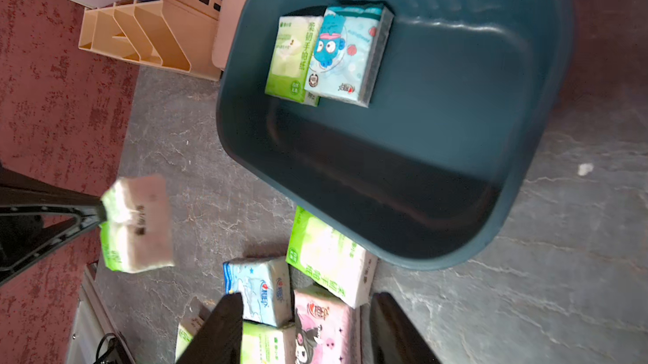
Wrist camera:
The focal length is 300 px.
Quick one: lateral offset from the jaws to the light blue packet @ [351, 52]? [inches] Close to 1.5 in right.
does the storage box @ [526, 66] fall within 16 in of gripper tips Yes
What's the approach-axis offset to the light blue packet @ [351, 52] from the fingertips? [inches] 7.0 in or so.
The green packet @ [294, 60]: how far in front of the fingers, along the direction the hand points? [inches] The green packet @ [294, 60]: 8.4 in.
left/right distance from the fingertips to the green packet @ [294, 60]
[inches] Looks like 0.3 in left.
Up or down from the gripper's aim in the wrist cam: how far to the light blue packet @ [351, 52]? [inches] Just 1.7 in up.
vertical offset, wrist-cam image, gripper line to the green packet @ [294, 60]
[inches] Around 1.1 in up, I think.
